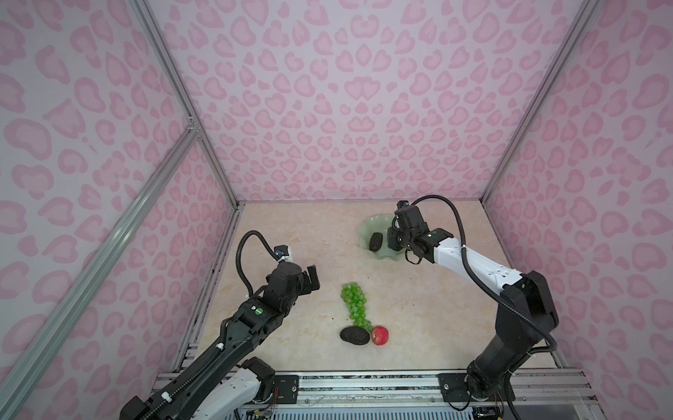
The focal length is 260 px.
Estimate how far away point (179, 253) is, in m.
0.898
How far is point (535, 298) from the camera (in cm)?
49.9
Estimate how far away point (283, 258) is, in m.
0.659
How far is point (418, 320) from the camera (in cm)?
87.9
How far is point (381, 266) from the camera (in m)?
1.008
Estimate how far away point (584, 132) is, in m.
0.759
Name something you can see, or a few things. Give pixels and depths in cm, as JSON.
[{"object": "aluminium corner post", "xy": [535, 104], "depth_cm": 89.1}]
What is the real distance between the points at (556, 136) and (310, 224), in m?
0.935
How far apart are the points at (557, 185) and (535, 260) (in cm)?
28.3
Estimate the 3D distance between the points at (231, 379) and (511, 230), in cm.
112.2
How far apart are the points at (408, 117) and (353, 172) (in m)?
0.324
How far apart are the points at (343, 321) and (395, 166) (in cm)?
66.7
